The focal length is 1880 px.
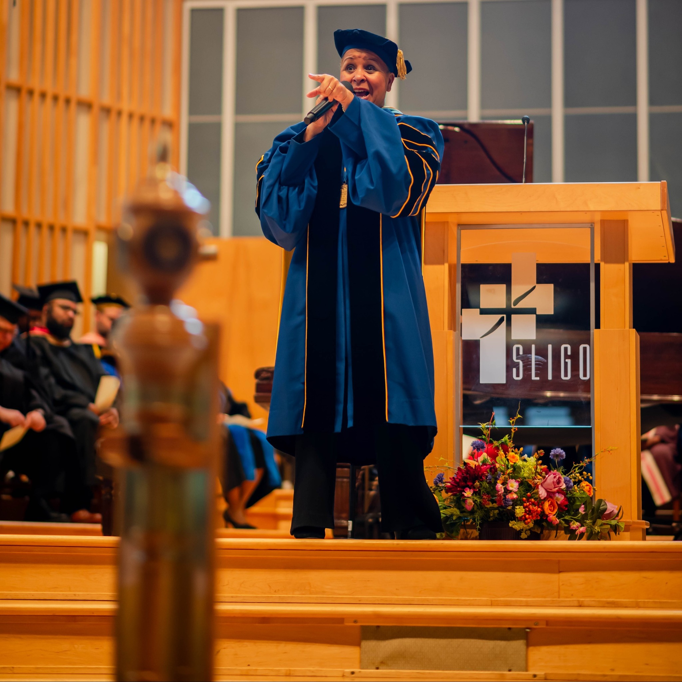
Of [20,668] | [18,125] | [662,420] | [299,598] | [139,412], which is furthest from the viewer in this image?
[18,125]

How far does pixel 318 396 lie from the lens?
545 centimetres

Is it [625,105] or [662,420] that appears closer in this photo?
[662,420]

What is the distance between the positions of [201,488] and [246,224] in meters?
17.9

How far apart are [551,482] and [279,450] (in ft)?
2.75

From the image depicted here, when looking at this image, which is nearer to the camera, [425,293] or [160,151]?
[160,151]

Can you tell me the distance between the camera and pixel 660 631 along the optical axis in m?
4.12

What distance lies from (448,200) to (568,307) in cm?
55

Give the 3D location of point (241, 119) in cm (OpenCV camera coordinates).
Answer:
(-105, -234, 1989)

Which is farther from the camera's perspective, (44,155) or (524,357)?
(44,155)

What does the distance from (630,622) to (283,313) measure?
74.9 inches

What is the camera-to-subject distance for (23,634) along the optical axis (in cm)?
420

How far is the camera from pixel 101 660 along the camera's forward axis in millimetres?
4152

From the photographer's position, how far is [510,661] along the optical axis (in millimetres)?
4023

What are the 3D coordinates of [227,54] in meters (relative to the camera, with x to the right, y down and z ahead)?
(-1.21, -3.04, 19.98)

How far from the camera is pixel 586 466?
7.06 metres

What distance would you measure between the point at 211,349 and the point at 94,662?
2499 millimetres

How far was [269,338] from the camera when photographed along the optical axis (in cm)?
1870

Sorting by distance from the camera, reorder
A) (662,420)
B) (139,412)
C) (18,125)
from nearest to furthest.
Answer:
(139,412) → (662,420) → (18,125)

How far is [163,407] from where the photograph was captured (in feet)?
5.77

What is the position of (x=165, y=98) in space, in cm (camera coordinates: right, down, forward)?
(-189, -260, 2019)

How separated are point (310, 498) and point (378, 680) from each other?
1.64 metres

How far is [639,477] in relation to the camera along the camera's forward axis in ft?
20.9
